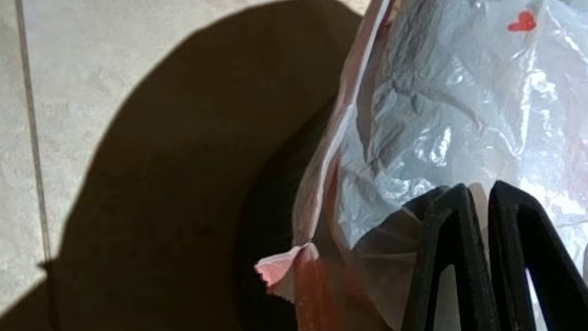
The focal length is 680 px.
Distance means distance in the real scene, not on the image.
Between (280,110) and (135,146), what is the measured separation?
8.4 cm

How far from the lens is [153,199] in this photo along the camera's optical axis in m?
0.387

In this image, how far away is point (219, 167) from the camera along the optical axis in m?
0.401

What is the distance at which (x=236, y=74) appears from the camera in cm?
41.1

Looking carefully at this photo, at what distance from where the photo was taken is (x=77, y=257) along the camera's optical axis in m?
0.371

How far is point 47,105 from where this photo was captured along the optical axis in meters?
0.380

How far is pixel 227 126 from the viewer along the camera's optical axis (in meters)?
0.405

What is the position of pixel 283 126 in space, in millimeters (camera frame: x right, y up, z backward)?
(-4, 22, -415)

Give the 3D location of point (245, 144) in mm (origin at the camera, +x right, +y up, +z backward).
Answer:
(-26, 11, -407)

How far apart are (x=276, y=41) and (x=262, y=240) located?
0.118m

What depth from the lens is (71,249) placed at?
0.371 meters

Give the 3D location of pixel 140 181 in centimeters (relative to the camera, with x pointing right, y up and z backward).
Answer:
(-7.9, -1.0, -38.7)

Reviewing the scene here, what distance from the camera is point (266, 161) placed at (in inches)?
16.10

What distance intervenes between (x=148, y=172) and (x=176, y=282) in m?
0.061

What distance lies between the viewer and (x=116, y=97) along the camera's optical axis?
1.280 feet
